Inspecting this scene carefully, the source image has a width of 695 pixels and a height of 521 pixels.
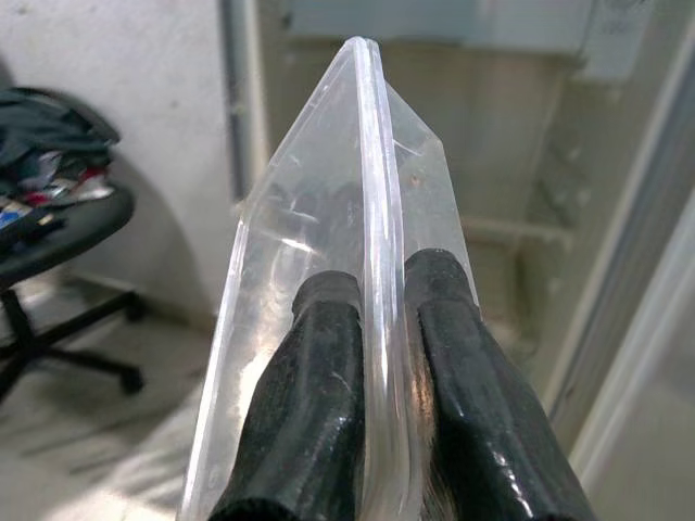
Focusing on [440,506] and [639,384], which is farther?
[639,384]

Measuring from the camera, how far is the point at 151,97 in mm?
1011

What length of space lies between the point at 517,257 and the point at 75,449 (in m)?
1.00

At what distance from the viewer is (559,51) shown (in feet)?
1.51

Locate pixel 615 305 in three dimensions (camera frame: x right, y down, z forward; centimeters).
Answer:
(27.3, 5.0, 43.6)

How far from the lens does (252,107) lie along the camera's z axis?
48.7cm

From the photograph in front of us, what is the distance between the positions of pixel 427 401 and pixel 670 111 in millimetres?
444

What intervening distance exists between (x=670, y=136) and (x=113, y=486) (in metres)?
1.07

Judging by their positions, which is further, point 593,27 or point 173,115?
point 173,115

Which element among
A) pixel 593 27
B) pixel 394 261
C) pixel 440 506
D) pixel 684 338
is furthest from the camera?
pixel 593 27

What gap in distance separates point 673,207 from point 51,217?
3.295ft

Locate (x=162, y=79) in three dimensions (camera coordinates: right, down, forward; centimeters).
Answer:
(-41.4, -39.9, 98.0)

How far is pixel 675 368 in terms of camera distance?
33.3 cm

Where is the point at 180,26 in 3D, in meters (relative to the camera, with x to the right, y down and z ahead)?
(-0.346, -0.483, 0.909)

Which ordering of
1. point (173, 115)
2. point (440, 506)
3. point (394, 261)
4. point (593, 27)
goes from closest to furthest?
1. point (440, 506)
2. point (394, 261)
3. point (593, 27)
4. point (173, 115)

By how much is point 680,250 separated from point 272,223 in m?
0.35

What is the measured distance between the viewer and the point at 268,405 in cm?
6.0

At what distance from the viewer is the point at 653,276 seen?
1.259 feet

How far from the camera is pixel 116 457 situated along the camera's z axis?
92.7 cm

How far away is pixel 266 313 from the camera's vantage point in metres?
0.18

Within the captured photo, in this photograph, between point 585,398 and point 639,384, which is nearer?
point 639,384

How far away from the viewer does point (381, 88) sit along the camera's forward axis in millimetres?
121

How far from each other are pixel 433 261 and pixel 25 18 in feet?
4.42
